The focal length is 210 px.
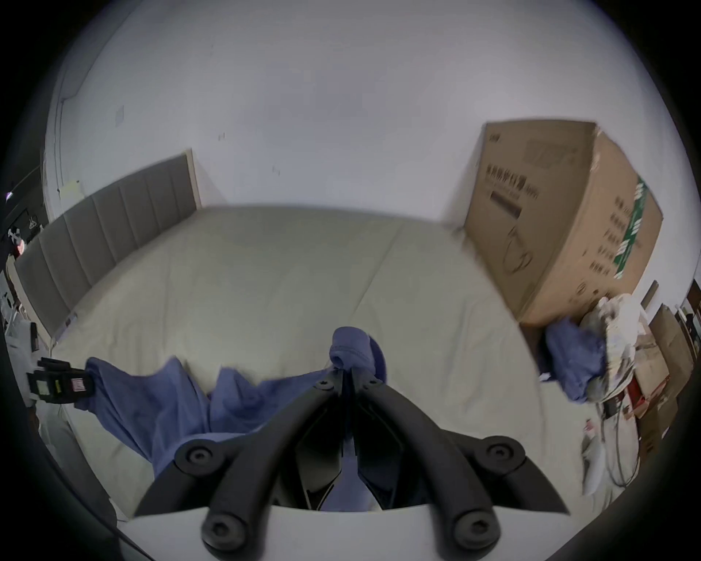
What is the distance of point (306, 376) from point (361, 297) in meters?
0.215

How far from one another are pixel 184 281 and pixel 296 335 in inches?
15.38

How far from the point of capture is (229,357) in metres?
0.309

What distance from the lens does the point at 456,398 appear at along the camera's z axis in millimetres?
273

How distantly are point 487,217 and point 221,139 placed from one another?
4.314 ft

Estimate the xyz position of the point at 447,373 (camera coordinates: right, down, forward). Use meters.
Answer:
(0.166, 0.159, 0.310)

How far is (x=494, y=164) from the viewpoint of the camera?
1.848 feet

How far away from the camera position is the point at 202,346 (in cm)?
31.7

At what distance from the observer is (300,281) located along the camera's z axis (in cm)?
48.8

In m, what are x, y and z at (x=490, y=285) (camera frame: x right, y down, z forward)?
(0.408, 0.014, 0.520)

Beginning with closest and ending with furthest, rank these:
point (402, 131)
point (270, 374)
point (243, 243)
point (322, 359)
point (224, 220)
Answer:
point (270, 374) → point (322, 359) → point (243, 243) → point (402, 131) → point (224, 220)

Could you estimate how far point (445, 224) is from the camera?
87.8 centimetres

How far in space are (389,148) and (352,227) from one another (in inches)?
15.51

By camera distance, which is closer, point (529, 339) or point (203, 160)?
point (529, 339)

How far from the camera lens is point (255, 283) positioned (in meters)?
0.472

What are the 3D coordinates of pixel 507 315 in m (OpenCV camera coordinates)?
(0.397, 0.088, 0.426)

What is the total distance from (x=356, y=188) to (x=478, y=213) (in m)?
0.545

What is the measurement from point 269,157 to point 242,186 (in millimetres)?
237

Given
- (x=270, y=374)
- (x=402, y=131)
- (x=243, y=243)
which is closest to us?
(x=270, y=374)

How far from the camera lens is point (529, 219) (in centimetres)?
39.0

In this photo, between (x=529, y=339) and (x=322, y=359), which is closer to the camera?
(x=322, y=359)

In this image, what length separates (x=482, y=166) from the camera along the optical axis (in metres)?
0.663

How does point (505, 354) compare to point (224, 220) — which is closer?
point (505, 354)
